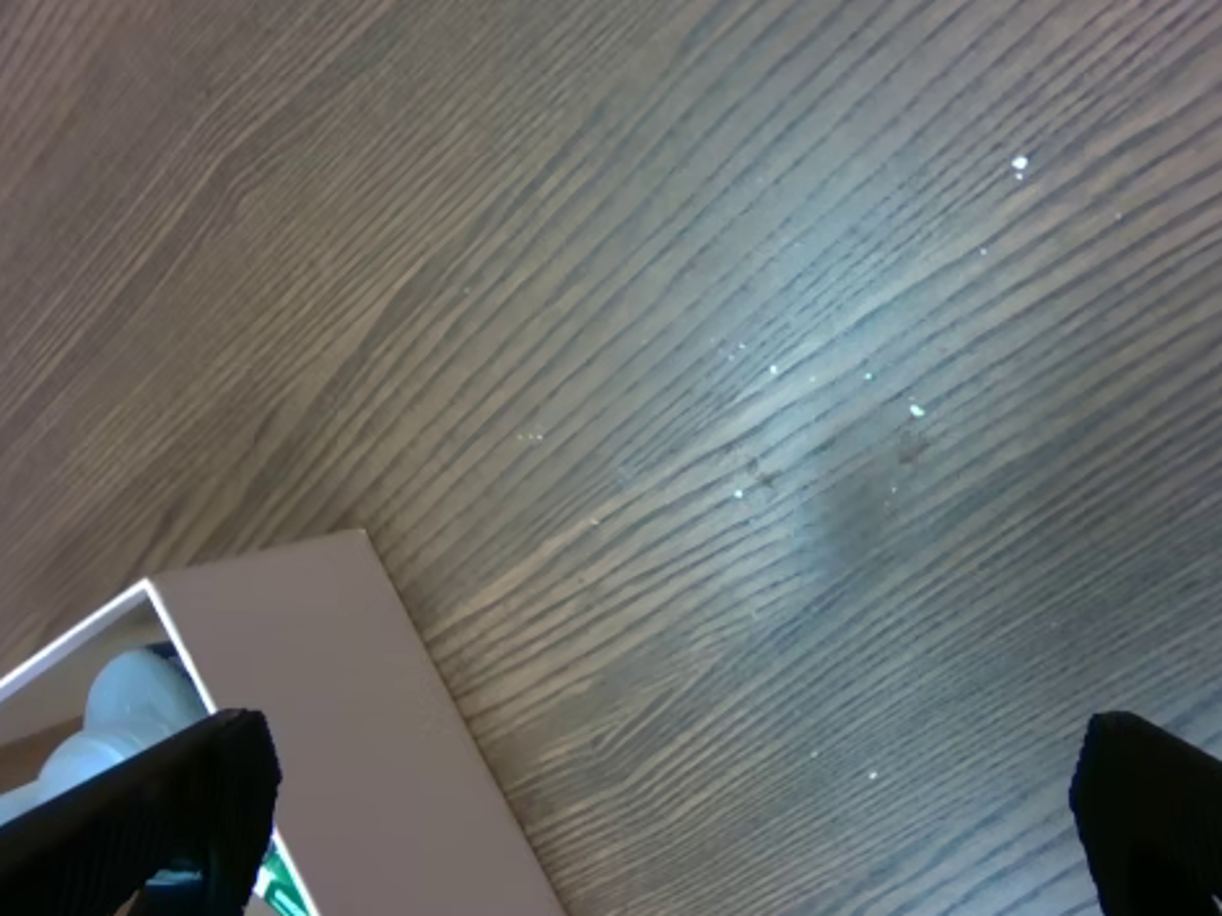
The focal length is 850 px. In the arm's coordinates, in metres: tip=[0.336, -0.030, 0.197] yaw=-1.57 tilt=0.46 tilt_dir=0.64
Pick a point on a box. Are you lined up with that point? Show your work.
Box: pixel (286, 626)
Spot straight below the gripper: (835, 516)
Error right in the picture ~ -0.183 m
Error up in the picture ~ -0.039 m
Picture right, in the arm's axes = (cos(yaw), sin(yaw)) = (cos(-1.57), sin(-1.57)) = (0.001, -1.000)
Picture up, in the arm's axes = (-sin(yaw), cos(yaw)) = (1.000, 0.001)
Move = error right * picture right + error up * picture up = -0.183 * (0.001, -1.000) + (-0.039) * (1.000, 0.001) = (-0.039, 0.183) m
New position = tip + move = (0.336, -0.030) + (-0.039, 0.183) = (0.297, 0.153) m
Length of the move = sqrt((-0.039)**2 + 0.183**2) = 0.187 m
Lined up (within 0.02 m)? 0.187 >= 0.02, so no
